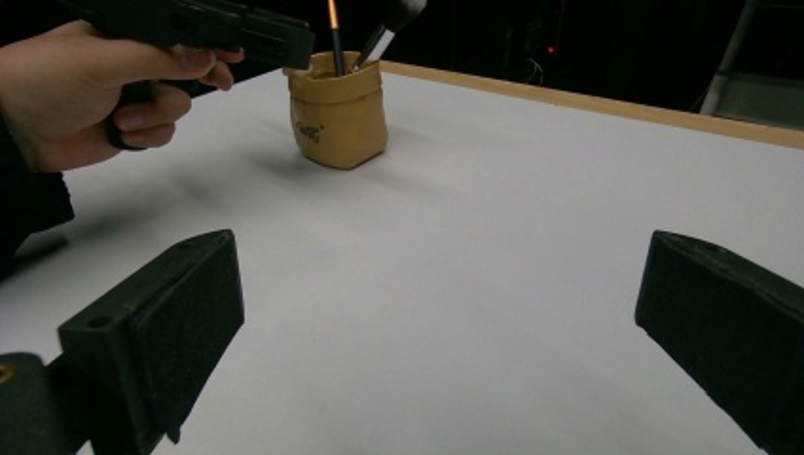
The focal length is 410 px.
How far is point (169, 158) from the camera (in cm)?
39.0
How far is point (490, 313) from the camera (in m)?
0.209
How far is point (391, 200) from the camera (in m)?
0.302
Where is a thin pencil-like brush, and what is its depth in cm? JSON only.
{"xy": [383, 33], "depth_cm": 30.7}
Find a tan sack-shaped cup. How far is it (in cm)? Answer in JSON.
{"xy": [336, 103], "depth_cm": 31.2}
